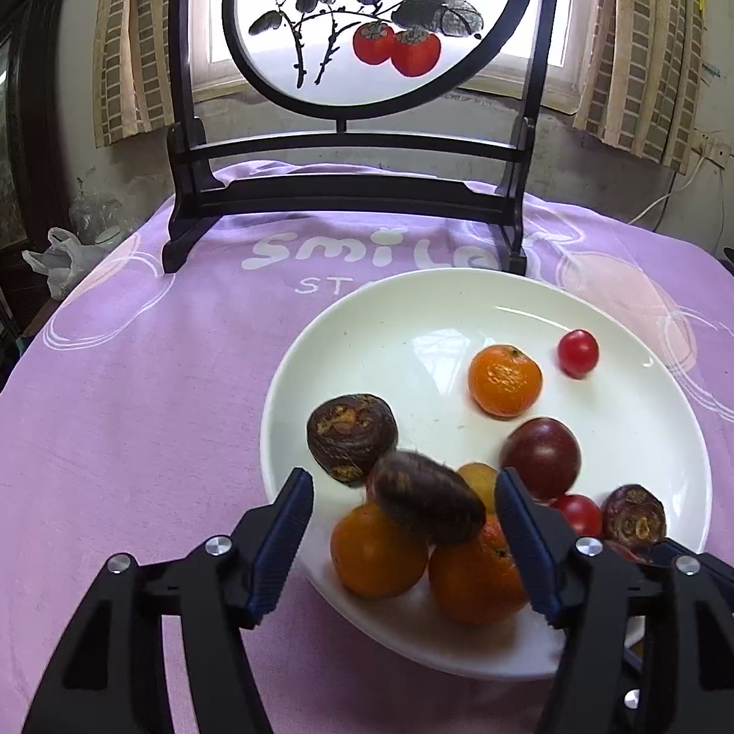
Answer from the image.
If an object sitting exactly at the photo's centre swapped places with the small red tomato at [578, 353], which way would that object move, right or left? right
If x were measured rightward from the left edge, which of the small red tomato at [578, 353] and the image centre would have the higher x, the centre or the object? the object
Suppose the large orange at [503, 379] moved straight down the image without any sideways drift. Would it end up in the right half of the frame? yes
